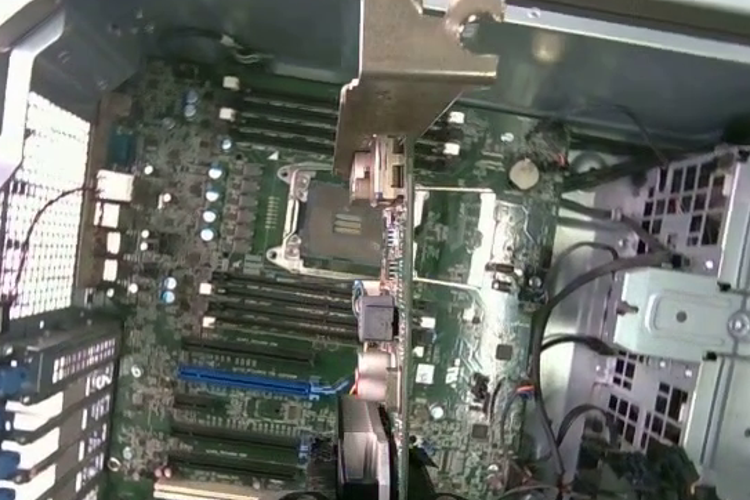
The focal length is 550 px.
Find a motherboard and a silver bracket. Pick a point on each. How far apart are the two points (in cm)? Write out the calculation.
Motherboard: pixel (245, 253), depth ≈ 37.0 cm
Silver bracket: pixel (677, 315), depth ≈ 29.8 cm
Difference in the image plane ≈ 25.4 cm
Depth difference = 37.0 - 29.8 = 7.2 cm
Distance = √(difference in the image plane² + depth difference²) = √(25.4² + 7.2²) = 26.4 cm
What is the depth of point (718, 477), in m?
0.30
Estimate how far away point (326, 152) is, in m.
0.36
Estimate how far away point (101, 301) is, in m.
0.36
